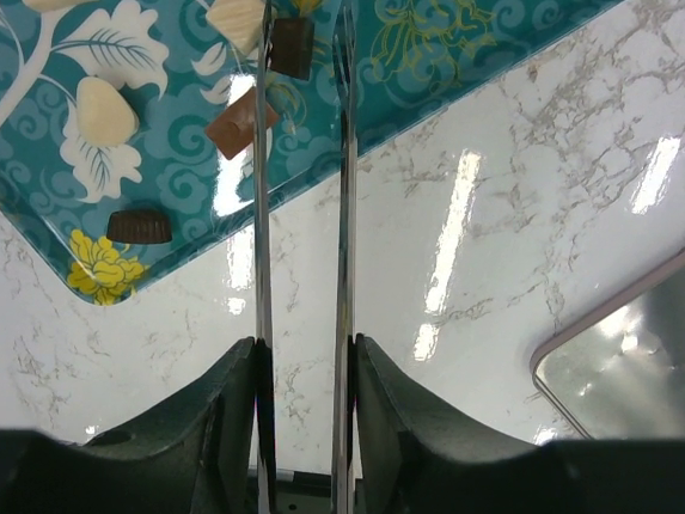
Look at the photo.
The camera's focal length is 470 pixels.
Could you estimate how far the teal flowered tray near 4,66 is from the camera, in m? About 0.248 m.
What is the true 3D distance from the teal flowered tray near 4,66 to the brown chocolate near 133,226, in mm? About 107 mm.
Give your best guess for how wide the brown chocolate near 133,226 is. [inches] About 0.8 in.
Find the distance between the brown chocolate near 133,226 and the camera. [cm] About 26.1 cm.
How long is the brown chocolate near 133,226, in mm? About 34 mm.
